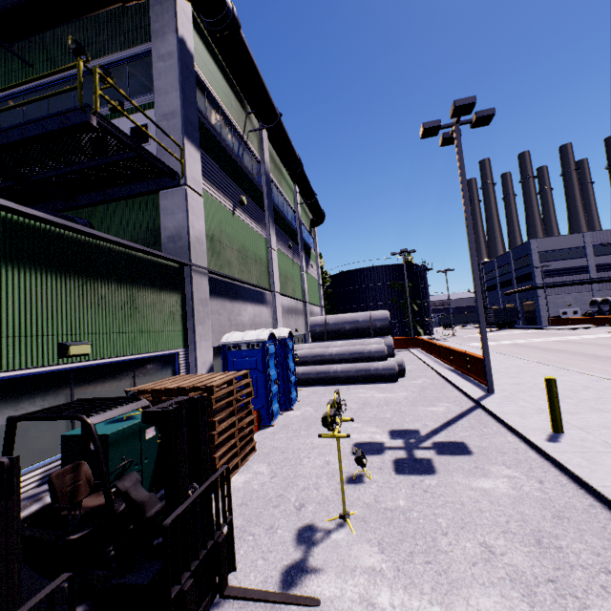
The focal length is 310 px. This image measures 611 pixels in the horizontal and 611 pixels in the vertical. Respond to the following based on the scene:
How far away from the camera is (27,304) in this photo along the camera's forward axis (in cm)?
491

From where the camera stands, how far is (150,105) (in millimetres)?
10062

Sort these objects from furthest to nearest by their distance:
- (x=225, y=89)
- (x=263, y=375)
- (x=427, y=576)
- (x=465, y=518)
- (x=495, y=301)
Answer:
(x=495, y=301), (x=225, y=89), (x=263, y=375), (x=465, y=518), (x=427, y=576)

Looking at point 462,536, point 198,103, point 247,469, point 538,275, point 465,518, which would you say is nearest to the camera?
point 462,536

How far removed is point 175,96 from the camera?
962 centimetres

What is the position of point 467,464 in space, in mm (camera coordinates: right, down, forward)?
(3133, 3077, 5914)

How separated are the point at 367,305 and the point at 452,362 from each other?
1327 inches

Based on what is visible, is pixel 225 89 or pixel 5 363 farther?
pixel 225 89

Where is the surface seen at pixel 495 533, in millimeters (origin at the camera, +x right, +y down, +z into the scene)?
(2481, 2981, 4000)

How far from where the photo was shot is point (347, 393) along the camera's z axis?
12984 millimetres

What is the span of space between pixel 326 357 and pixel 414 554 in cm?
1218

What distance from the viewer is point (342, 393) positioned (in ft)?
42.9

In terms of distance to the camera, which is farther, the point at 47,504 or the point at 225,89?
the point at 225,89

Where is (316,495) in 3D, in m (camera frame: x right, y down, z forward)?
(0.19, 3.28, 5.29)

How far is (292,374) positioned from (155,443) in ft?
22.4

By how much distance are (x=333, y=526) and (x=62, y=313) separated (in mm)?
5731

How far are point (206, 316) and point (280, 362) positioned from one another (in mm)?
3217

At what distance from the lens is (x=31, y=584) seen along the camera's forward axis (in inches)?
115

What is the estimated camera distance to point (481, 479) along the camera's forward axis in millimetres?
5320

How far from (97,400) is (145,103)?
10.4 metres

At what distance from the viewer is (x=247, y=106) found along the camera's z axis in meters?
16.3

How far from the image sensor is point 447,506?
4.65m

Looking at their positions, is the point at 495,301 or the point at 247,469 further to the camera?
the point at 495,301
